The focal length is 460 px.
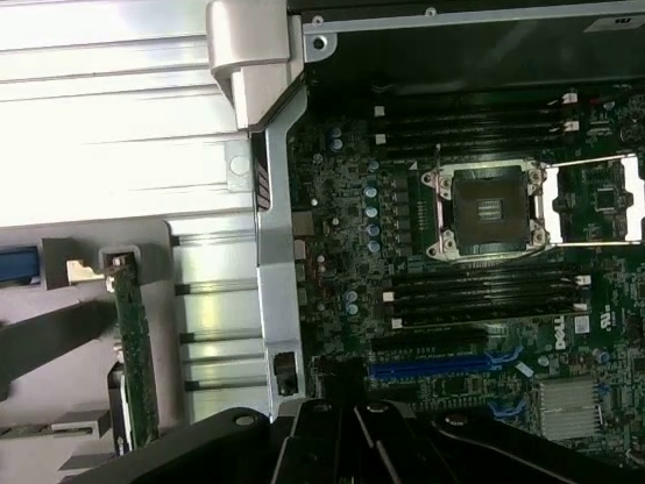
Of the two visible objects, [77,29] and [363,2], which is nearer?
[363,2]

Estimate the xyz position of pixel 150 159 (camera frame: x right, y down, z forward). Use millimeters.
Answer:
(-139, -66, 367)

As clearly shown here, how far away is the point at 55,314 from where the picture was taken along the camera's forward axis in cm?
30.8

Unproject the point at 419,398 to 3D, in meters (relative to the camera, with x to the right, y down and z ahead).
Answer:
(0.076, 0.123, 0.360)

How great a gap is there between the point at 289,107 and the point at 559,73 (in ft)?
0.737

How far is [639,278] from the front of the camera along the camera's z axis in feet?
1.189

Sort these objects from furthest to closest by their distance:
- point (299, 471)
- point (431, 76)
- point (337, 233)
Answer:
1. point (337, 233)
2. point (431, 76)
3. point (299, 471)

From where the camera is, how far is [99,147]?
0.365 meters

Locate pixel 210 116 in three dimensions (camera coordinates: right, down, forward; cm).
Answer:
(-9.0, -10.0, 36.6)

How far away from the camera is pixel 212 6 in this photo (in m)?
0.202

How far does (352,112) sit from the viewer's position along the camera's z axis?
0.349 meters

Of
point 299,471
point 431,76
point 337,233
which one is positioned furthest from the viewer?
point 337,233

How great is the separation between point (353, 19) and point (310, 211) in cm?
14.7

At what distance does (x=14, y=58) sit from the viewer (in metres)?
0.361

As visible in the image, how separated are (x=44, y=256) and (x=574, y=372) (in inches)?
16.22

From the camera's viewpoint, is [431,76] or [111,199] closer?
[431,76]

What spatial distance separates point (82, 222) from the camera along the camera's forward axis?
1.197 ft

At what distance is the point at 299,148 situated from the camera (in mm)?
350

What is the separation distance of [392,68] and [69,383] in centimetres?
34.5

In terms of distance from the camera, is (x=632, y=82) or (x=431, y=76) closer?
(x=431, y=76)

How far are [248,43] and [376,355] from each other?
0.812ft

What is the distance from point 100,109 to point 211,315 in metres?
0.189

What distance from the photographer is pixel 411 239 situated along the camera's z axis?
1.162 feet
